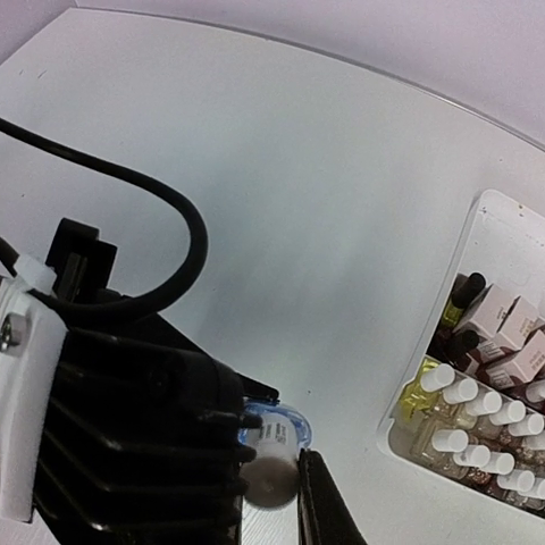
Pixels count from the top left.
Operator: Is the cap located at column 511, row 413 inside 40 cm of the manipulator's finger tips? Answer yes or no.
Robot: yes
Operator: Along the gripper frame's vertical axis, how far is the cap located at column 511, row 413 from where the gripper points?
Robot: down 9.9 cm
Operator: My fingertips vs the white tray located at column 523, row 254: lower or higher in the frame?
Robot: lower
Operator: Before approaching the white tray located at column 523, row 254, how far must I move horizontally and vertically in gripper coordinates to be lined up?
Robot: right 26.4 cm / down 4.7 cm
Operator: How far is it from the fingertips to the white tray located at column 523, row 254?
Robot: 36.9 cm
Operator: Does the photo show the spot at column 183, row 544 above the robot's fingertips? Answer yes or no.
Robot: no
